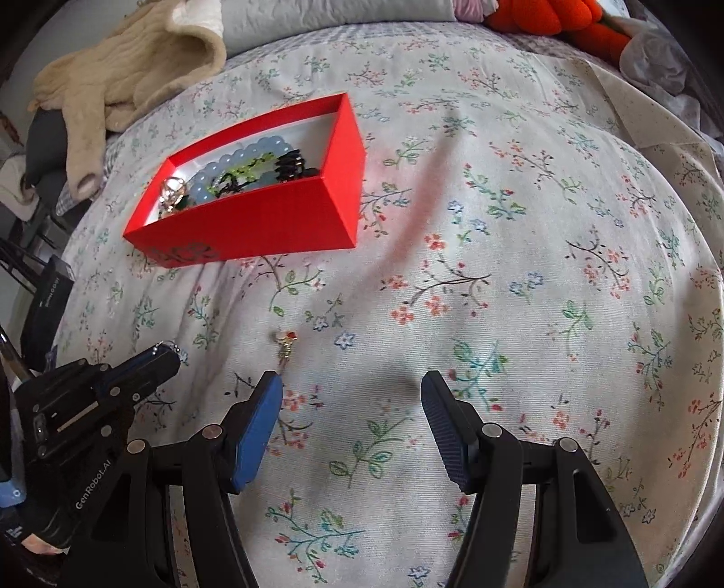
[request] So how far away from us is the surface at (470, 212) in this picture (cm)? Just the number.
[reply] 15.2
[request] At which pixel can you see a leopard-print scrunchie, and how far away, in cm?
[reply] Not visible
[request] How far does the box located at (254, 222) lie from the point of view of this shot (cm)? Just the number.
[reply] 14.2
